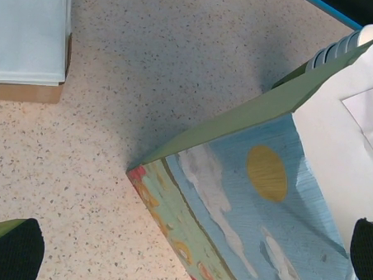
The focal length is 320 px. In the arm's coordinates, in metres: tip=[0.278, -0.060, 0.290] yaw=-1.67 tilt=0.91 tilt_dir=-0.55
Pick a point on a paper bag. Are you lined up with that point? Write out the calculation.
Paper bag: pixel (258, 194)
Where the gripper would land if lowered vertically: (65, 227)
Error right in the image ≈ 0.067 m
Error up in the image ≈ 0.019 m
Image right, in the arm's axes = (cos(yaw), sin(yaw)) = (cos(-1.67), sin(-1.67)) = (-0.099, -0.995)
Image up, in the arm's axes = (-sin(yaw), cos(yaw)) = (0.995, -0.099)
Move = error right · image right + error up · image up = 0.067 · (-0.099, -0.995) + 0.019 · (0.995, -0.099) = (0.012, -0.069) m
Target = tip + move = (0.278, -0.060) + (0.012, -0.069) = (0.290, -0.129) m
Distance to move = √(0.012² + (-0.069)²) = 0.070 m
Lined up (within 0.02 m)? 0.070 ≥ 0.02, so no
